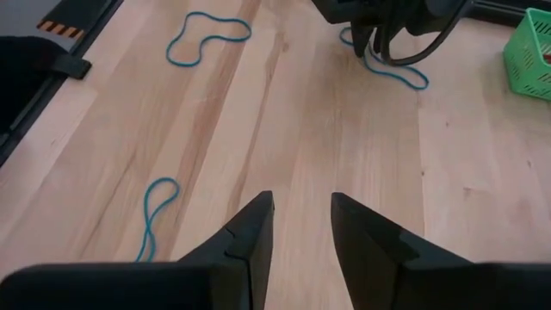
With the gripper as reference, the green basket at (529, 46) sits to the right.
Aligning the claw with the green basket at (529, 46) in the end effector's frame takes 31.6 cm to the right and 6.3 cm up.
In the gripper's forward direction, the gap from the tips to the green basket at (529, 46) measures 29.1 cm.
